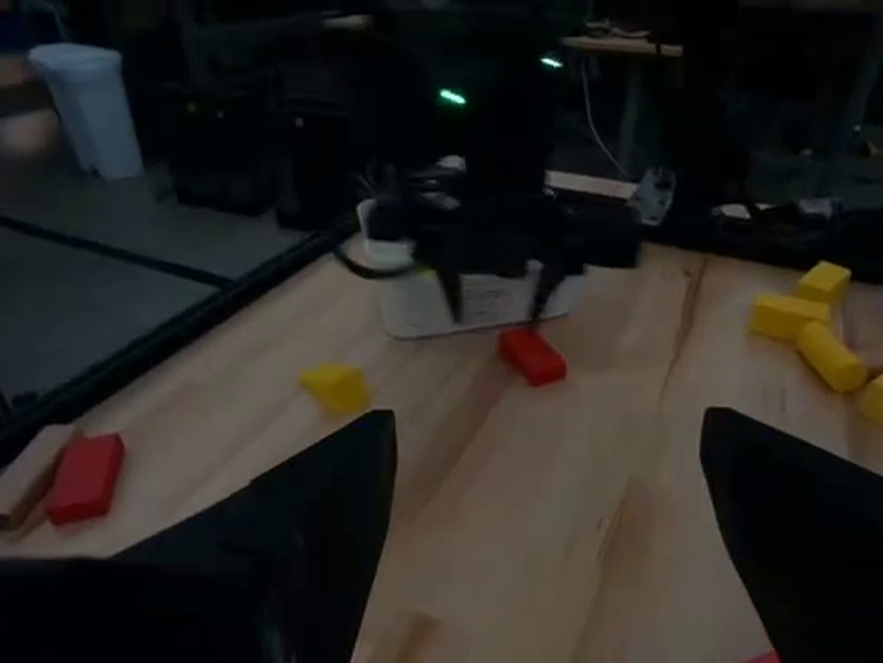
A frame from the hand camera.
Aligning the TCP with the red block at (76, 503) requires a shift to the left.
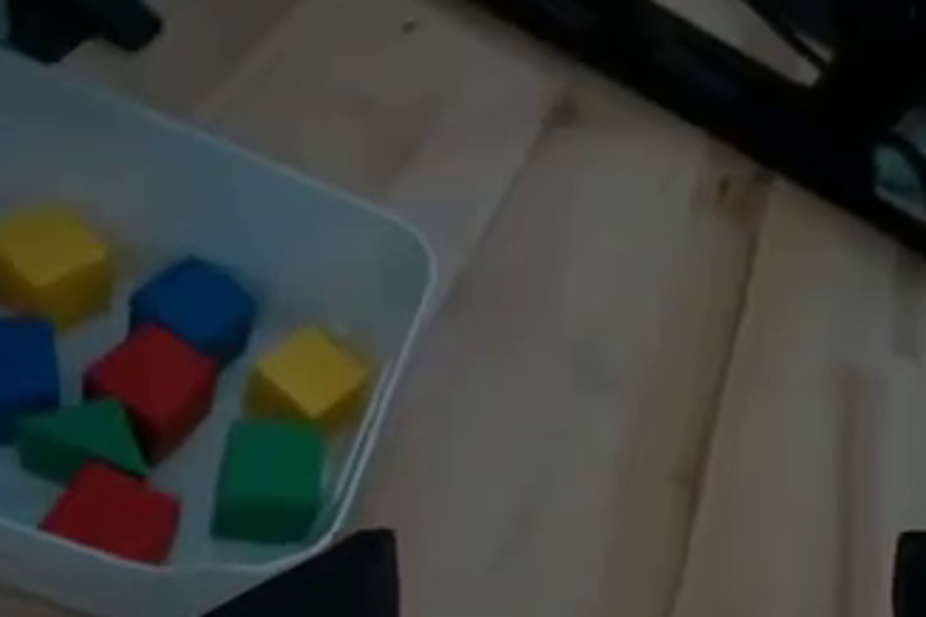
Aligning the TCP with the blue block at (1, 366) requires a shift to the left.
